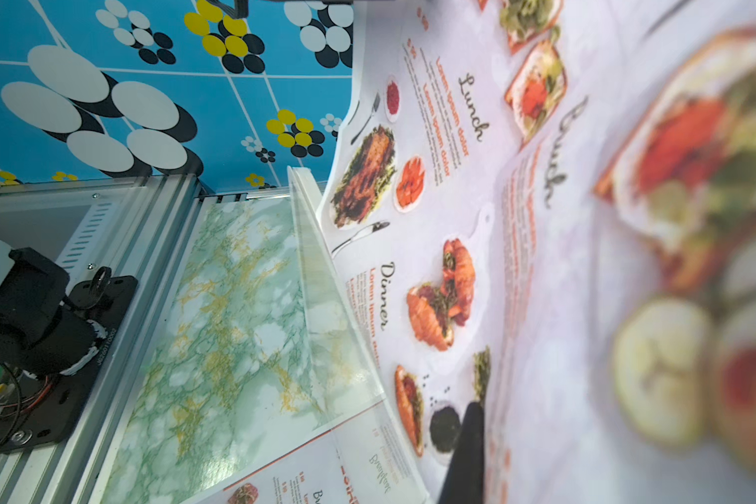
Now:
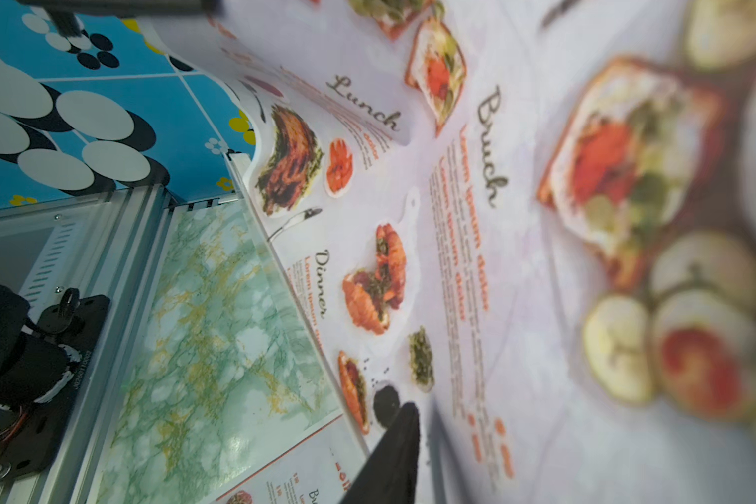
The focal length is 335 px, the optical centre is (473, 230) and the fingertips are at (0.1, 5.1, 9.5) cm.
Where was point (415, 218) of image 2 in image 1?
[488, 234]
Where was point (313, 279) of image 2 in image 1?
[376, 290]
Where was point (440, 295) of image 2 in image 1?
[502, 312]
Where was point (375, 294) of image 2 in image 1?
[439, 309]
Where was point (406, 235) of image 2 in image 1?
[477, 251]
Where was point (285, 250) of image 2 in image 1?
[350, 261]
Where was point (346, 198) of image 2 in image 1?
[415, 213]
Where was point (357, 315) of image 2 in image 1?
[420, 330]
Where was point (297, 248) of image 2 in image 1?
[363, 259]
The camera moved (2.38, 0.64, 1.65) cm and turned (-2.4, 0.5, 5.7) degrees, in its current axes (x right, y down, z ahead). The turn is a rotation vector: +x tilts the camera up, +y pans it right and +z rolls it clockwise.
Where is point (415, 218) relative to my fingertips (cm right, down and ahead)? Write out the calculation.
In image 1: (488, 234)
Lens distortion: small
Corrected for the turn = (488, 234) rotated by (2.4, -0.5, -5.7) degrees = (485, 219)
Parallax in x = 485 - 415 = 70 px
Pixels from centre = 485 - 473 = 12 px
Depth = (focal length × move right - pixels from centre × move ahead) / parallax = (335 × 2.38 - 12 × 1.65) / 70 = (797.3 - 19.8) / 70 = 777.5 / 70 = 11.1 cm
Right of the camera = (x - centre x) × depth / focal length = (415 - 473) × 11.1 / 335 = -1.9 cm
Down from the camera = (y - centre y) × depth / focal length = (218 - 230) × 11.1 / 335 = -0.4 cm
From the fingertips = (right, down, depth) - fingertips = (-1.9, -0.4, 11.1) - (0.1, 5.1, 9.5) = (-2.0, -5.5, 1.6) cm
Between the fingers? no
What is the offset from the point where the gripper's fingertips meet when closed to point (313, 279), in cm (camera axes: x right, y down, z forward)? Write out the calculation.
In image 1: (376, 290)
Lens distortion: small
Corrected for the turn = (376, 290) rotated by (2.4, -0.5, -5.7) degrees = (379, 285)
Parallax in x = 379 - 313 = 66 px
Pixels from centre = 379 - 473 = -94 px
Depth = (focal length × move right - pixels from centre × move ahead) / parallax = (335 × 2.38 - (-94) × 1.65) / 66 = (797.3 - (-155.1)) / 66 = 952.4 / 66 = 14.4 cm
Right of the camera = (x - centre x) × depth / focal length = (313 - 473) × 14.4 / 335 = -6.9 cm
Down from the camera = (y - centre y) × depth / focal length = (279 - 230) × 14.4 / 335 = 2.1 cm
From the fingertips = (right, down, depth) - fingertips = (-6.9, 2.1, 14.4) - (0.1, 5.1, 9.5) = (-7.0, -3.0, 4.9) cm
Between the fingers? no
